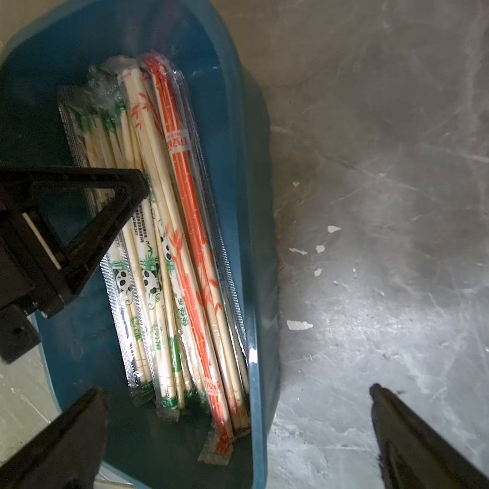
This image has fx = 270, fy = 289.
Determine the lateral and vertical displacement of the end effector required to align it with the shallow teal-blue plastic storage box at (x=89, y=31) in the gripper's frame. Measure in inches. 2.8 inches to the left and 4.6 inches up should do it.
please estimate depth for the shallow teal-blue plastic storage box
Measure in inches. That's 5.4 inches.
